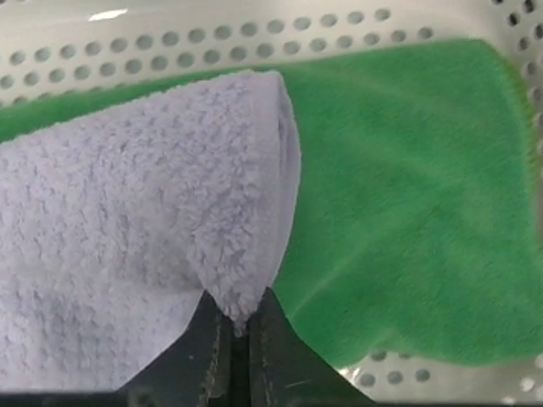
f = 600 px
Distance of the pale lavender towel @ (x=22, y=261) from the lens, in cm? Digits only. 17.3
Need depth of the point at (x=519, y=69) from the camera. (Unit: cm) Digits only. 25.8
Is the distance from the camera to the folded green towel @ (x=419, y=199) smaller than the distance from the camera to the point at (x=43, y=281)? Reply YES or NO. NO
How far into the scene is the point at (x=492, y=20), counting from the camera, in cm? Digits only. 26.0
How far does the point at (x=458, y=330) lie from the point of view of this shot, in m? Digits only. 0.263
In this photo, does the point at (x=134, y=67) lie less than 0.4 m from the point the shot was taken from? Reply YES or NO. YES
